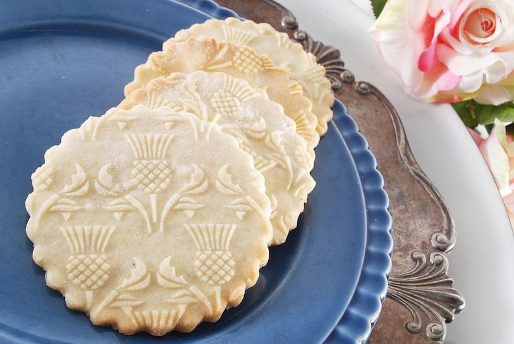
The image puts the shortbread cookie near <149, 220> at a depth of 26.1 cm.
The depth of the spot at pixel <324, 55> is 35.4 cm.
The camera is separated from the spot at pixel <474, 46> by 33.1 cm.
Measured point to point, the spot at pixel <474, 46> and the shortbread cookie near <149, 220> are 15.3 cm apart.
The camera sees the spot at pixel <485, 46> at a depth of 32.9 cm.
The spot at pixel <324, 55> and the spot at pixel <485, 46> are 6.6 cm apart.
